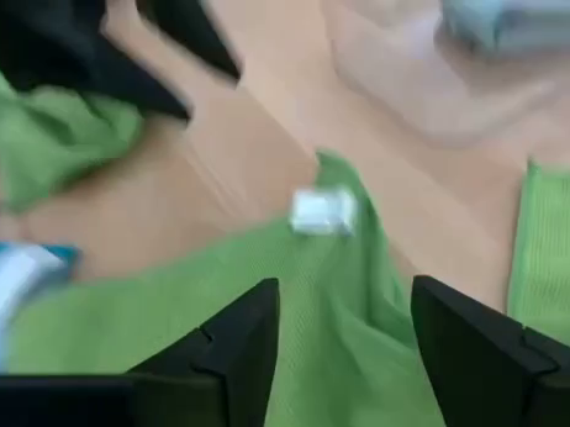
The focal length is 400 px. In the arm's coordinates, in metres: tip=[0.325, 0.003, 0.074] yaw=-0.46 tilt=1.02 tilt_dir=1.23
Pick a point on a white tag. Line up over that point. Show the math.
White tag: pixel (323, 212)
Going straight down, the gripper lands at: (366, 379)
Gap right in the picture ≈ -0.015 m
Gap up in the picture ≈ 0.086 m
Picture right, in the arm's axes = (cos(yaw), sin(yaw)) = (cos(-0.46), sin(-0.46)) = (0.896, -0.444)
Picture up, in the arm's axes = (-sin(yaw), cos(yaw)) = (0.444, 0.896)
Move = gap right × picture right + gap up × picture up = -0.015 × (0.896, -0.444) + 0.086 × (0.444, 0.896) = (0.025, 0.084) m
Target = tip + move = (0.325, 0.003) + (0.025, 0.084) = (0.350, 0.087) m
Length of the move = √(0.025² + 0.084²) = 0.088 m
Lined up before moving (within 0.02 m)? 0.088 ≥ 0.02, so no
